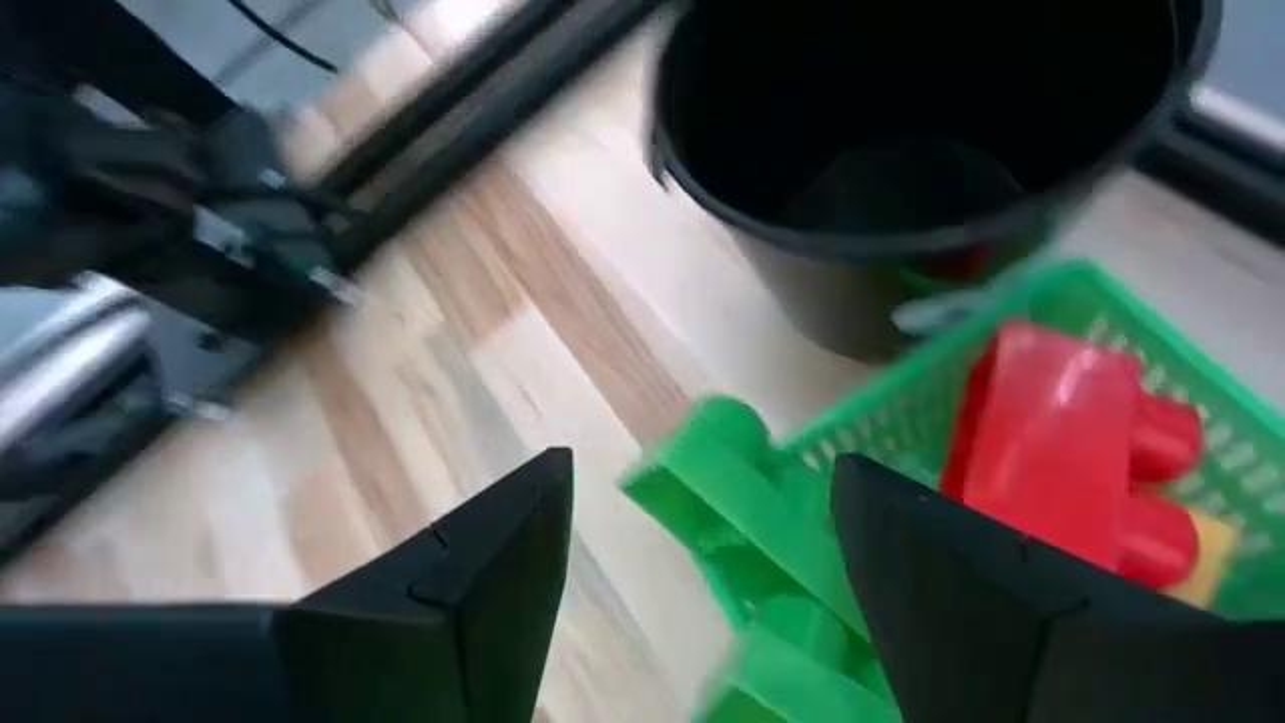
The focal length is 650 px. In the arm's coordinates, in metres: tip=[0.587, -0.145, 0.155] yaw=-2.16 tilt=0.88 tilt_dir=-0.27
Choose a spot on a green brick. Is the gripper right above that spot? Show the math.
Green brick: at (747, 527)
Where the gripper would land: (785, 553)
Gap right in the picture ≈ -0.009 m
Gap up in the picture ≈ 0.006 m
Picture right, in the arm's axes = (cos(yaw), sin(yaw)) = (cos(-2.16), sin(-2.16)) = (-0.556, -0.831)
Picture up, in the arm's axes = (-sin(yaw), cos(yaw)) = (0.831, -0.556)
Move = gap right * picture right + gap up * picture up = -0.009 * (-0.556, -0.831) + 0.006 * (0.831, -0.556) = (0.010, 0.004) m
New position = tip + move = (0.587, -0.145) + (0.010, 0.004) = (0.597, -0.141) m
Length of the move = sqrt(0.010^2 + 0.004^2) = 0.011 m
Lined up (within 0.02 m)? 0.011 < 0.02, so yes
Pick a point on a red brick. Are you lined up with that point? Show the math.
Red brick: at (1055, 446)
Where the gripper would land: (785, 553)
Gap right in the picture ≈ 0.072 m
Gap up in the picture ≈ 0.024 m
Picture right, in the arm's axes = (cos(yaw), sin(yaw)) = (cos(-2.16), sin(-2.16)) = (-0.556, -0.831)
Picture up, in the arm's axes = (-sin(yaw), cos(yaw)) = (0.831, -0.556)
Move = gap right * picture right + gap up * picture up = 0.072 * (-0.556, -0.831) + 0.024 * (0.831, -0.556) = (-0.020, -0.073) m
New position = tip + move = (0.587, -0.145) + (-0.020, -0.073) = (0.567, -0.218) m
Length of the move = sqrt((-0.020)^2 + (-0.073)^2) = 0.076 m
Lined up (within 0.02 m)? 0.076 >= 0.02, so no
